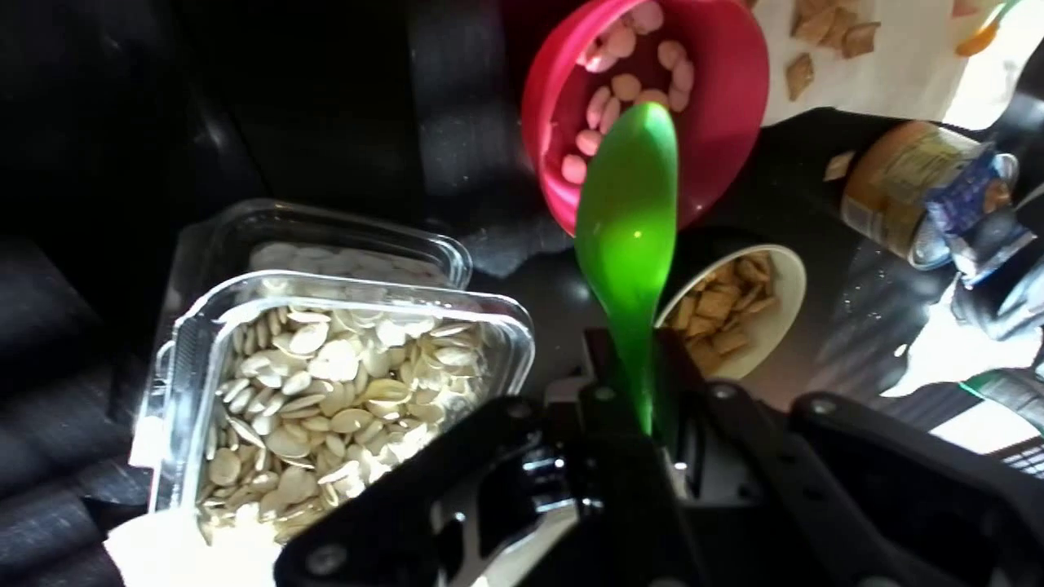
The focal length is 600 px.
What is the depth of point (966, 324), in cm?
59.4
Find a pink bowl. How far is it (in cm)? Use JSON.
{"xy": [729, 139], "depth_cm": 30.2}
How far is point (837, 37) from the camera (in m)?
0.332
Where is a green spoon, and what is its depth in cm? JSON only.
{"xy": [631, 220], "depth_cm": 15.2}
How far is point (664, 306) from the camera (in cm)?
31.4
